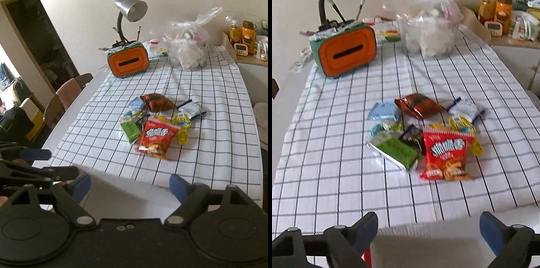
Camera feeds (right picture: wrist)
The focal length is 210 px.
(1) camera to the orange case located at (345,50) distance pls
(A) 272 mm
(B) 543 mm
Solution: B
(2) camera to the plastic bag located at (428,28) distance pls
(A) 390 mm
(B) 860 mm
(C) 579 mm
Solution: C
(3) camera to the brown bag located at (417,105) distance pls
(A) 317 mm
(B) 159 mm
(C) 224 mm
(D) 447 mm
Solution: D
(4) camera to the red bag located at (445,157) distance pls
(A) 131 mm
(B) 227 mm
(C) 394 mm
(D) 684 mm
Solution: C
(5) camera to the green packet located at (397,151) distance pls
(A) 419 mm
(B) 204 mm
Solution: A
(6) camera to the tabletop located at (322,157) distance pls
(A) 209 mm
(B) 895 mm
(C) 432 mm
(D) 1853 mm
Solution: C
